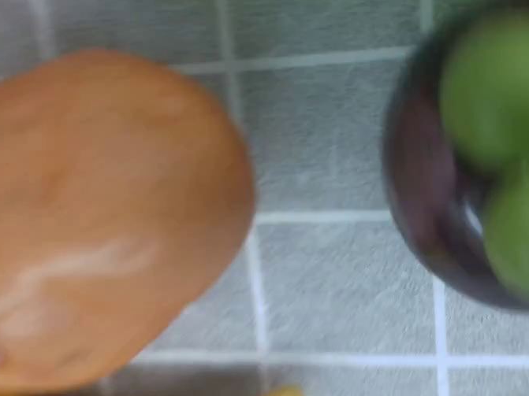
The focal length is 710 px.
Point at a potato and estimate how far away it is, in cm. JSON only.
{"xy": [59, 209], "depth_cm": 13.6}
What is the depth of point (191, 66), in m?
0.18
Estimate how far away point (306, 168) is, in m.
0.18
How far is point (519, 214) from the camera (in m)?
0.11
